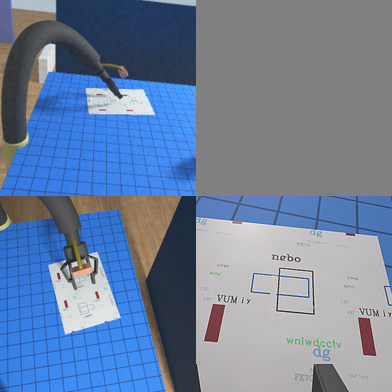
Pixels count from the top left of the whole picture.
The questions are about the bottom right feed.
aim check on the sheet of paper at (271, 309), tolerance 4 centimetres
Yes

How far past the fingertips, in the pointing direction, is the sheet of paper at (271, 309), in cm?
5.7 centimetres forward.

